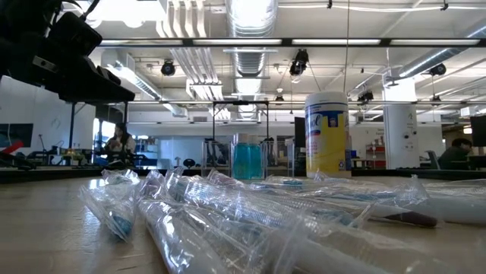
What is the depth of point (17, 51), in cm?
26.3
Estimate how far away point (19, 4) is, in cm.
33.6
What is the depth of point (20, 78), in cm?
26.4
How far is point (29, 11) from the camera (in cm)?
34.3
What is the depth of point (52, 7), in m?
0.371
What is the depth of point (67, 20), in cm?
33.6
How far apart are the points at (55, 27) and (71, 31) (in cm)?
2.2
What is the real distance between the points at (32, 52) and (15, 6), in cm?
13.4
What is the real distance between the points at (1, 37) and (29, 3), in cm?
6.1
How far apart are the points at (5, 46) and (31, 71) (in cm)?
8.9
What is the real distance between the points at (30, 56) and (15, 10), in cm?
13.3
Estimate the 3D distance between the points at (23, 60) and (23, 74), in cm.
1.5
